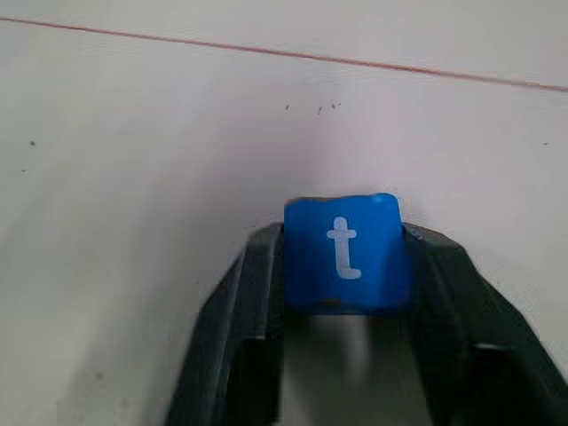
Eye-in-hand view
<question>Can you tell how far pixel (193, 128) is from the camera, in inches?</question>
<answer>5.3 in</answer>
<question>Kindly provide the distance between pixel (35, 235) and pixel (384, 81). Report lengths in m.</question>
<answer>0.141 m</answer>
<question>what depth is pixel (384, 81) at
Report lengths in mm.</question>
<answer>144 mm</answer>
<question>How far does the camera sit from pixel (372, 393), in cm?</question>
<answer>8.5 cm</answer>
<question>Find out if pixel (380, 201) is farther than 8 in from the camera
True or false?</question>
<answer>false</answer>
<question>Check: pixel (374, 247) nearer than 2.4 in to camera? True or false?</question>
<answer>false</answer>
